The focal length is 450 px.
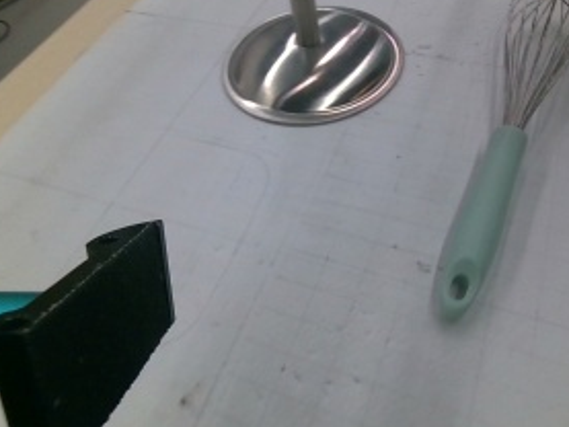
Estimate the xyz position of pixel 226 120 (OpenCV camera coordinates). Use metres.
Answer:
(-0.043, -0.071, 0.349)

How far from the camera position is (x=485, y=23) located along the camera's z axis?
1.195 ft

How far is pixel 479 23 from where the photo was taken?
365 millimetres

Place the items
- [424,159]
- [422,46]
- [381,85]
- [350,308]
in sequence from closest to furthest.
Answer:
1. [350,308]
2. [424,159]
3. [381,85]
4. [422,46]

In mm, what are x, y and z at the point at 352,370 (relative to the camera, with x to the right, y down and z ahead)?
(35, 81, 227)

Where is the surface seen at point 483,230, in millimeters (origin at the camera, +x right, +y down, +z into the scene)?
(110, 10, 234)

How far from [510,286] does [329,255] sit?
10.4 centimetres

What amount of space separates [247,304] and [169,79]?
222mm

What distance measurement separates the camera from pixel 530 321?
22.2cm

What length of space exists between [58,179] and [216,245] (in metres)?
0.140

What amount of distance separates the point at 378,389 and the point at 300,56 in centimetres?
26.3

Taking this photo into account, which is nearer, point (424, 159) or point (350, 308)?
point (350, 308)

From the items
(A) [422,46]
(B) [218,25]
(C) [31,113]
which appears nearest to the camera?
(A) [422,46]

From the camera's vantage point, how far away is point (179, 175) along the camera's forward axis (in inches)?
12.77

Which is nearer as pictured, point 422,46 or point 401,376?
point 401,376

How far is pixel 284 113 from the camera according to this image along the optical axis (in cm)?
33.5

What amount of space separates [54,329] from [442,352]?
0.204m

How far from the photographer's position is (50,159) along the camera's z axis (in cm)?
35.7

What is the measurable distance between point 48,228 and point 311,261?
0.594 feet

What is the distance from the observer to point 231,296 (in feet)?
0.866

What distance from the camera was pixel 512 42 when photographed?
13.62 inches

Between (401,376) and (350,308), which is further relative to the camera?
(350,308)

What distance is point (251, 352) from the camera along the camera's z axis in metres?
0.243
